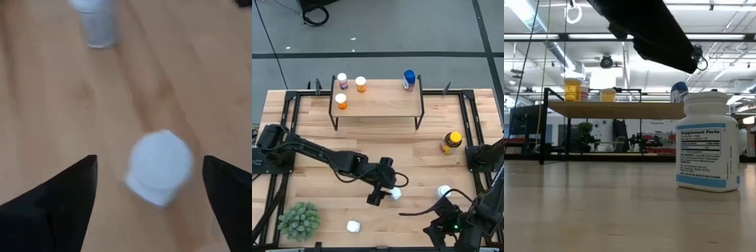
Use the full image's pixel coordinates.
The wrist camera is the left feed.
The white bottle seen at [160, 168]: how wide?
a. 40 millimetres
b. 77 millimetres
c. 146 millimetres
a
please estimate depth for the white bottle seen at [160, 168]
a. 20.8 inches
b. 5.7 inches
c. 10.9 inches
b
